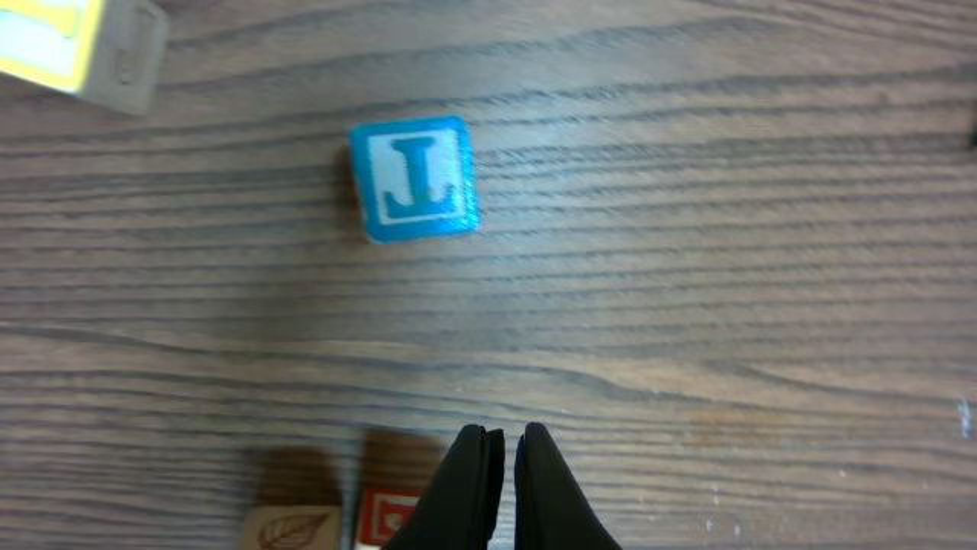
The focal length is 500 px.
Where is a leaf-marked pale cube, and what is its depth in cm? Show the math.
Pixel: (293, 526)
Opposite edges: (243, 527), (341, 527)
Span in the image = 341 - 243 = 98 px
Real span ≈ 2.9 cm
Distance from the camera = focal length · real span / span in the image = 500 · 2.9 / 98 = 14.8 cm
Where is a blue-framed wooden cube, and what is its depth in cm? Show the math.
Pixel: (412, 153)
Opposite edges: (408, 121), (422, 236)
Span in the image = √((422 - 408)² + (236 - 121)²) = 116 px
Real span ≈ 2.9 cm
Distance from the camera = focal length · real span / span in the image = 500 · 2.9 / 116 = 12.5 cm
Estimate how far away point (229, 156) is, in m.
0.146
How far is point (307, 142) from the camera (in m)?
0.149
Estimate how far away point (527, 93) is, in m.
0.158
